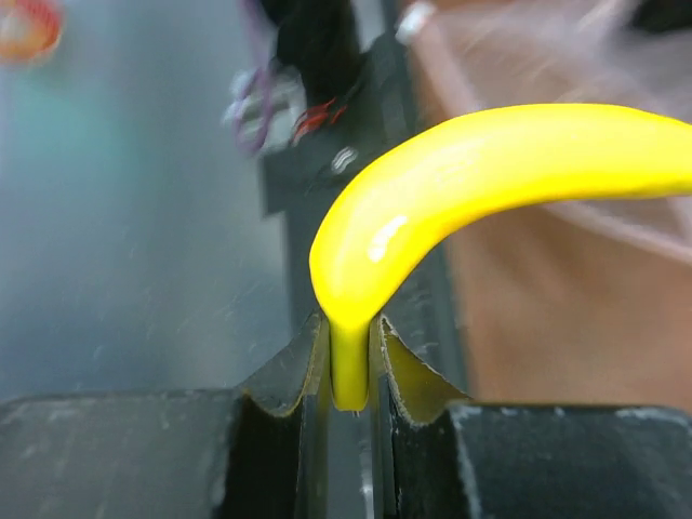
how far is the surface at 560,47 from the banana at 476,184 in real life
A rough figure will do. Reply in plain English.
That's roughly 31 cm.
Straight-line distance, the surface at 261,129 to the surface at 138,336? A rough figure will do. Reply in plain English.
Straight line: 23 cm.
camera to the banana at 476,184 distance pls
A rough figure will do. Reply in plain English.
Looks like 12 cm.
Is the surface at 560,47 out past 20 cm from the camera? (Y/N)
Y
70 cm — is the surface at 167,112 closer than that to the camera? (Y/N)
Y
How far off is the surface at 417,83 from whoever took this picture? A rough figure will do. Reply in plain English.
I'd estimate 38 cm.
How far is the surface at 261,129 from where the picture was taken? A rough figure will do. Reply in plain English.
It's about 41 cm away.
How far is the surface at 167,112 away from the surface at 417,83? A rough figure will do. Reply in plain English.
27 cm or so.
